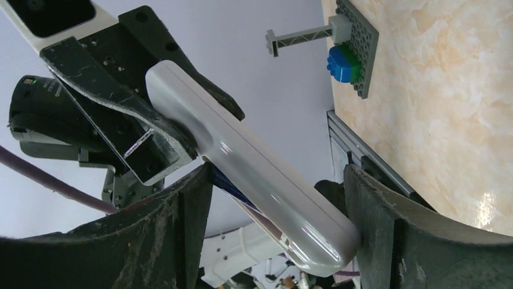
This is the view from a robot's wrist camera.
| the dark purple strip at (222,182) left-right relation to gripper | left |
